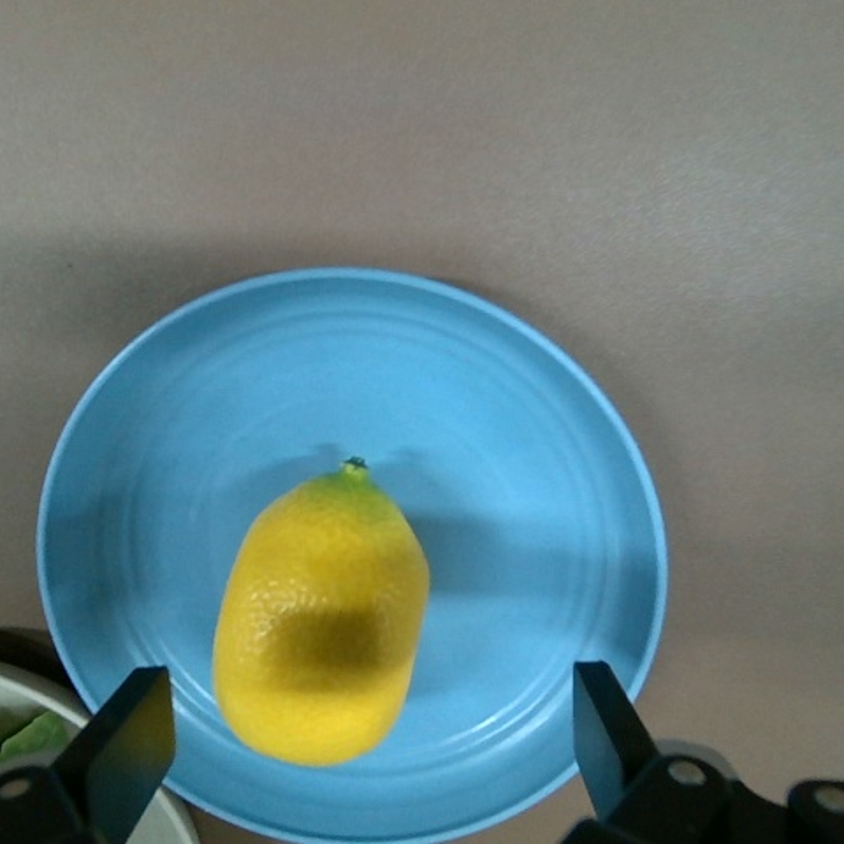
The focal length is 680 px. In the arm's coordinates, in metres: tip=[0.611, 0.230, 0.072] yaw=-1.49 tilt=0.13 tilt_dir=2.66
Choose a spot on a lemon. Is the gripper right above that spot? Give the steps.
Lemon: at (319, 625)
Spot straight below the gripper: (381, 638)
Error right in the picture ≈ -0.016 m
Error up in the picture ≈ 0.004 m
Picture right, in the arm's axes = (cos(yaw), sin(yaw)) = (cos(-1.49), sin(-1.49)) = (0.081, -0.997)
Picture up, in the arm's axes = (-sin(yaw), cos(yaw)) = (0.997, 0.081)
Move = error right × picture right + error up × picture up = -0.016 × (0.081, -0.997) + 0.004 × (0.997, 0.081) = (0.003, 0.016) m
Goal = tip + move = (0.611, 0.230) + (0.003, 0.016) = (0.614, 0.246) m
Length of the move = √(0.003² + 0.016²) = 0.016 m
Lined up (within 0.02 m)? 0.016 < 0.02, so yes
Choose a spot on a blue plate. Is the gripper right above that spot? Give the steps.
Blue plate: at (287, 373)
Spot straight below the gripper: (381, 638)
Error right in the picture ≈ -0.034 m
Error up in the picture ≈ 0.062 m
Picture right, in the arm's axes = (cos(yaw), sin(yaw)) = (cos(-1.49), sin(-1.49)) = (0.081, -0.997)
Picture up, in the arm's axes = (-sin(yaw), cos(yaw)) = (0.997, 0.081)
Move = error right × picture right + error up × picture up = -0.034 × (0.081, -0.997) + 0.062 × (0.997, 0.081) = (0.059, 0.039) m
Goal = tip + move = (0.611, 0.230) + (0.059, 0.039) = (0.670, 0.269) m
Length of the move = √(0.059² + 0.039²) = 0.071 m
Lined up (within 0.02 m)? 0.071 ≥ 0.02, so no
